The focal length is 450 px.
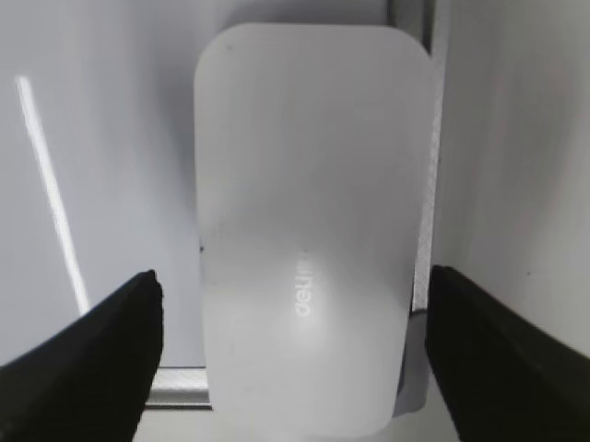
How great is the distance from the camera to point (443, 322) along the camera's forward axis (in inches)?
4.28

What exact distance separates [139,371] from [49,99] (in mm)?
103

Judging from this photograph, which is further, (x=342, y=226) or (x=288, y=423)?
(x=288, y=423)

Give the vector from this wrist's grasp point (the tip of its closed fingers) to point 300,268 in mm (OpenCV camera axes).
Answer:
(2, -6, 14)

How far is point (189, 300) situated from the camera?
0.599 feet

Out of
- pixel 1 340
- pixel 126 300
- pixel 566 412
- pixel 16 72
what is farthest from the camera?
pixel 1 340

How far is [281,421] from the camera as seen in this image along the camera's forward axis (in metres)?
0.15

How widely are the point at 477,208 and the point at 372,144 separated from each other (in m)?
0.06

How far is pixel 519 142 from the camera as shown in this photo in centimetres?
15.5

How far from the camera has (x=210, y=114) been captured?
122 millimetres

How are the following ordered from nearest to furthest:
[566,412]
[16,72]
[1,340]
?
[566,412] → [16,72] → [1,340]

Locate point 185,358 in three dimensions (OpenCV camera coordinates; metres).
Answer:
(-0.047, 0.066, 0.193)

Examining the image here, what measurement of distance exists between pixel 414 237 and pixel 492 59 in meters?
0.07

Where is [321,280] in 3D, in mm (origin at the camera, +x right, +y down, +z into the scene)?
(7, 23, 137)

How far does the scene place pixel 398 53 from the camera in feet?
0.38

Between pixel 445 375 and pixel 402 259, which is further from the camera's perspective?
pixel 402 259

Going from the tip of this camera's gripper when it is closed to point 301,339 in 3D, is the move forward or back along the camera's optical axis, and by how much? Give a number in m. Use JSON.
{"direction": "forward", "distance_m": 0.022}

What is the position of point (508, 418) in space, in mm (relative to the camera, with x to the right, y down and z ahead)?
(38, 38, 82)

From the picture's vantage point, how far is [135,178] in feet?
0.54

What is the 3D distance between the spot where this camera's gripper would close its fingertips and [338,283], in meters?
0.02

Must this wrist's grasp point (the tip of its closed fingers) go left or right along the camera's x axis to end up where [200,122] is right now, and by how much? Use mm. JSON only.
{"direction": "left", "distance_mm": 25}

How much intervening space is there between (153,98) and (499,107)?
0.12m

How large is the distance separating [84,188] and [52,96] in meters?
0.03

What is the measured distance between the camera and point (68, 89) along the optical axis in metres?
0.15

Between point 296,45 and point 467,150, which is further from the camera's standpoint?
point 467,150

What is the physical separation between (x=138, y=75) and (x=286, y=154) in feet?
0.21

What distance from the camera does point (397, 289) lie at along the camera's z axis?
137 mm
